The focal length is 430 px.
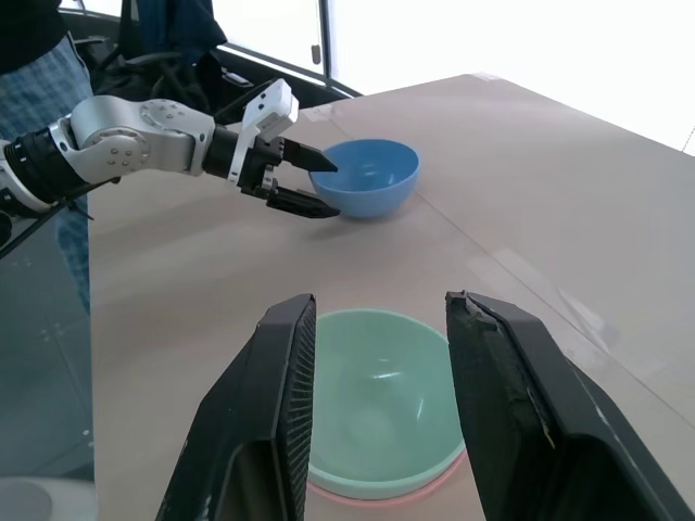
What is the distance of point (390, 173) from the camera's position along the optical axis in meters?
0.531

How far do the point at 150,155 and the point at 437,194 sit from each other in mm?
327

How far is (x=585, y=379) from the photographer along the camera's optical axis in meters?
0.063

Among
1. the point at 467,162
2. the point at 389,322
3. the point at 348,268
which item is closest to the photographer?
the point at 389,322

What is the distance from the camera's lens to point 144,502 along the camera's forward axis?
0.275 metres

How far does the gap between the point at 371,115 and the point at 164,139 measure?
0.430 metres

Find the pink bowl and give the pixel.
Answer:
(422,491)

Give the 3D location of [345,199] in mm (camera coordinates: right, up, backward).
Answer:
(4, 65, -456)

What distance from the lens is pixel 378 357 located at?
12.67 inches

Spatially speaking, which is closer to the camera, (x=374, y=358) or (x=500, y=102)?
(x=374, y=358)

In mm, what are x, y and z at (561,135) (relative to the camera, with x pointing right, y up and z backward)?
(335, 191, -647)

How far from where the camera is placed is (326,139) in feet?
2.148

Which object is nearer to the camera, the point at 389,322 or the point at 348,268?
the point at 389,322

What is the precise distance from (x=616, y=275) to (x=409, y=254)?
199 millimetres

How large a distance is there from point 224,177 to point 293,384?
0.366 metres

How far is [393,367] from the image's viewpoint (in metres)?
0.324

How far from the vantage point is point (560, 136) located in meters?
0.644

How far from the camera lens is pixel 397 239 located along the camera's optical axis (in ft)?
1.537
